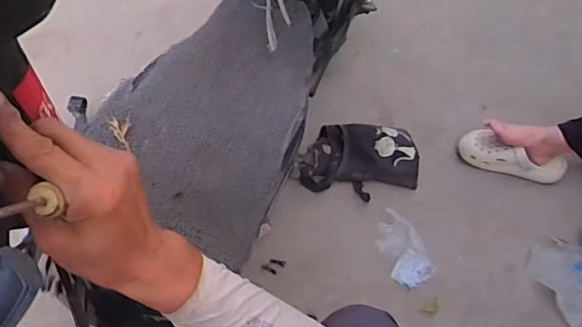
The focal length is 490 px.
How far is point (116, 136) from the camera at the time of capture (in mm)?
690

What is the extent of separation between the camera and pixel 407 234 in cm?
111.0

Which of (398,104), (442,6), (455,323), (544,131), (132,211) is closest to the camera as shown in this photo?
(132,211)

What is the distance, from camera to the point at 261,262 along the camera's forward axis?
42.11 inches

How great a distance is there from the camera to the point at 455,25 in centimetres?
149.9

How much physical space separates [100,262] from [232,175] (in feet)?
1.219

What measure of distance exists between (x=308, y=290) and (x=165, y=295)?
70.9cm

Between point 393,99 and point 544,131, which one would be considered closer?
point 544,131

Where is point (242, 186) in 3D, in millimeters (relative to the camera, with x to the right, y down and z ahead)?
(-69, 32, 688)

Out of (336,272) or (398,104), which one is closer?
(336,272)

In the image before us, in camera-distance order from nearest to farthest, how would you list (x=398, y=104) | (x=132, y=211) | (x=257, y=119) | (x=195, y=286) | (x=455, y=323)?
1. (x=132, y=211)
2. (x=195, y=286)
3. (x=257, y=119)
4. (x=455, y=323)
5. (x=398, y=104)

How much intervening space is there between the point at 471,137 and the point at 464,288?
0.358 meters

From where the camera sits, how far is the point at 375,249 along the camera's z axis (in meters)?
1.102

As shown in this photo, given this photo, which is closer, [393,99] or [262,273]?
[262,273]

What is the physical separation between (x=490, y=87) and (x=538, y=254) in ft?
1.448

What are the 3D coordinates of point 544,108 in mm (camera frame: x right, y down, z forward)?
(606, -132, 1201)

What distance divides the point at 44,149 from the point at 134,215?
7.4 cm

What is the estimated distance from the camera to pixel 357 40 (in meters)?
1.405

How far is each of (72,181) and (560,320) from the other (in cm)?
103.4

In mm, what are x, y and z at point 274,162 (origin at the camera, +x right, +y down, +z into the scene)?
(-25, -1, 727)

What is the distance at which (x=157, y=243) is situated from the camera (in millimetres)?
366

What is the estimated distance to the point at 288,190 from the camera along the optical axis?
114.7 centimetres

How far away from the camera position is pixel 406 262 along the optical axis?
107.7 cm
